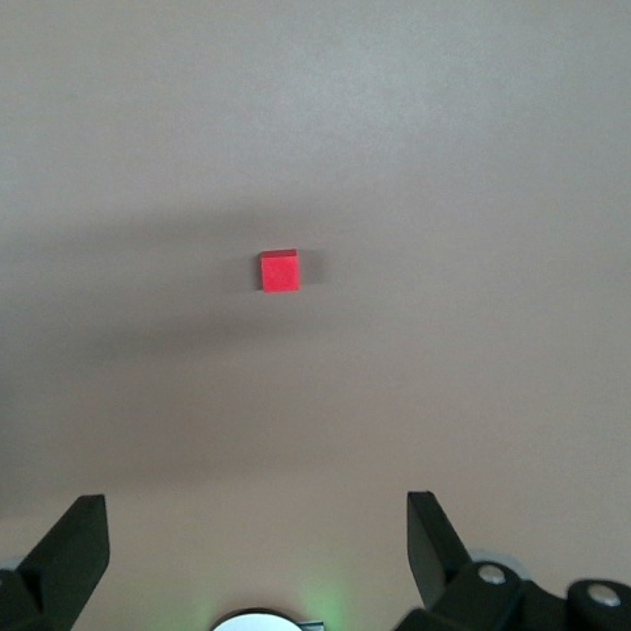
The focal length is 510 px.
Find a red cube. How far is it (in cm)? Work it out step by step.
Position in the image: (279, 263)
Edge pixels: (279, 251), (281, 291)
Size in the image = √((281 − 279)² + (291 − 251)²) = 40 px
Physical size ≈ 3.8 cm
Depth = focal length × physical size ÷ size in the image = 510 × 3.8 ÷ 40 = 48.5 cm
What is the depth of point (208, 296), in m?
0.537
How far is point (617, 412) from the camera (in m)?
0.590
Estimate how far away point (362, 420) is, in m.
0.585
